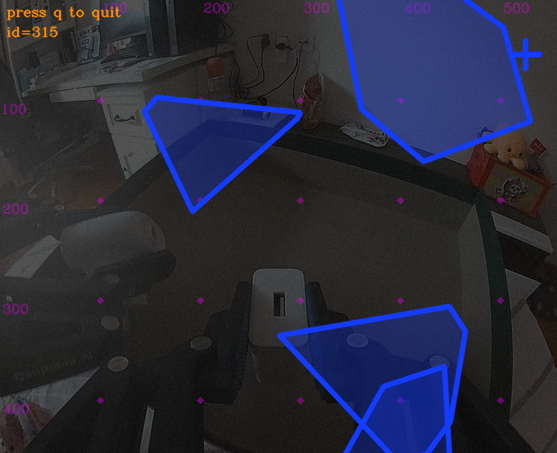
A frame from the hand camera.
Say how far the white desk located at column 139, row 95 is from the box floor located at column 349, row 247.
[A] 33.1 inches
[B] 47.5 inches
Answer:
A
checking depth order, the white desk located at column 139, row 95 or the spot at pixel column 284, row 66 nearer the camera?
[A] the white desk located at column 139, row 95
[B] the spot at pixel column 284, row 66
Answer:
A
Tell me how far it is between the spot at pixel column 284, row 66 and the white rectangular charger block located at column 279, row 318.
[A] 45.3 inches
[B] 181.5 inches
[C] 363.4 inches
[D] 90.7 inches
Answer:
A
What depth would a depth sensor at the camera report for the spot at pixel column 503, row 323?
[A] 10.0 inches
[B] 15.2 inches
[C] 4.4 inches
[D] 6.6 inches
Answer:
C
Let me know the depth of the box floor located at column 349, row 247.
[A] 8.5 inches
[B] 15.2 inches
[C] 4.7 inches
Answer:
A
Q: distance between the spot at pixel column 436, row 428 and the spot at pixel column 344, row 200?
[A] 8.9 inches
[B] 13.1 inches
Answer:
A
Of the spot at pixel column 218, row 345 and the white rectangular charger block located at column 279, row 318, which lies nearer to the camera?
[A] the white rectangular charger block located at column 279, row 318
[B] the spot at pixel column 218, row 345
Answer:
B
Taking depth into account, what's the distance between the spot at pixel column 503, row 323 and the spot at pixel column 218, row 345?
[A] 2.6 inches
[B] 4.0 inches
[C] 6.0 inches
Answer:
C
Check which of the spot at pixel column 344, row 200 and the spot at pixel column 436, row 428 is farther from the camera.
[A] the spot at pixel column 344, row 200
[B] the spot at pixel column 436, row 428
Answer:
A
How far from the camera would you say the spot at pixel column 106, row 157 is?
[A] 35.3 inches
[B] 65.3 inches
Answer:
B
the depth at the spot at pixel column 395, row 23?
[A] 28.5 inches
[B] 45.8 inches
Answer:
A
